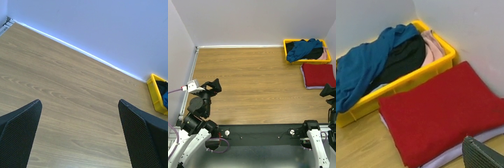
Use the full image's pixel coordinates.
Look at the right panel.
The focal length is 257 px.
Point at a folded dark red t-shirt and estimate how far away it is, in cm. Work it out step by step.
Location: (444, 108)
Endpoints: (392, 136), (490, 89)
Span in pixels = √((490 − 392)² + (136 − 89)²) = 109 px
Physical span ≈ 24.0 cm
Depth = focal length × physical span / span in pixels = 257 × 24.0 / 109 = 56.6 cm
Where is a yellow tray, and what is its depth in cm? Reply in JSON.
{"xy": [385, 90], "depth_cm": 63.6}
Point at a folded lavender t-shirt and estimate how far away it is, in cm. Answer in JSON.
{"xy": [435, 163], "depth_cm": 50.3}
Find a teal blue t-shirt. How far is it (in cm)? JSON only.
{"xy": [357, 70], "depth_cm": 65.4}
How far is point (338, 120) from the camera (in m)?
0.658
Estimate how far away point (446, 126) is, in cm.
51.9
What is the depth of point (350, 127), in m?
0.672
